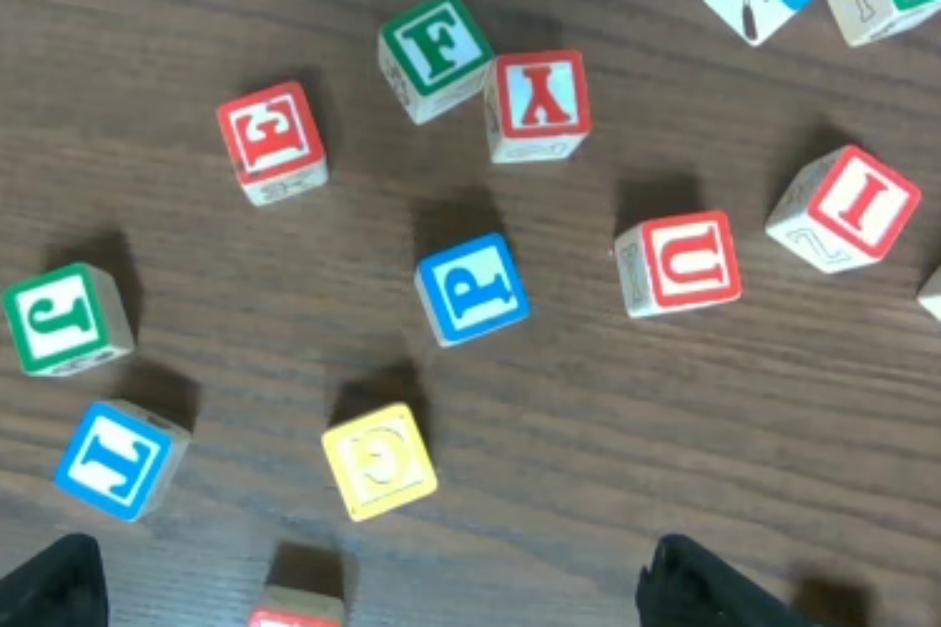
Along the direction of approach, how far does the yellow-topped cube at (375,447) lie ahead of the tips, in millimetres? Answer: Around 143mm to go.
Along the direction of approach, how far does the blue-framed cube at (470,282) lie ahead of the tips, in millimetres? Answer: Around 173mm to go.
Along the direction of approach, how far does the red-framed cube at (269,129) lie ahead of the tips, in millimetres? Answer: Around 200mm to go.
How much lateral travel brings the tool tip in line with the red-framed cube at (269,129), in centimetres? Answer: My estimate is 3.2cm left.
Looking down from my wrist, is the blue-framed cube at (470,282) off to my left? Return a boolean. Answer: False
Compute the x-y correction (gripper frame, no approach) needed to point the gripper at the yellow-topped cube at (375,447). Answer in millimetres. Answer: You'd move 3mm right and 87mm down.
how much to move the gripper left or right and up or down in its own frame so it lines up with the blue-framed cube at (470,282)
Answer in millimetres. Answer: Move the gripper 34mm right and 42mm down.
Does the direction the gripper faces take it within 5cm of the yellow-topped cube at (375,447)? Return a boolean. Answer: False
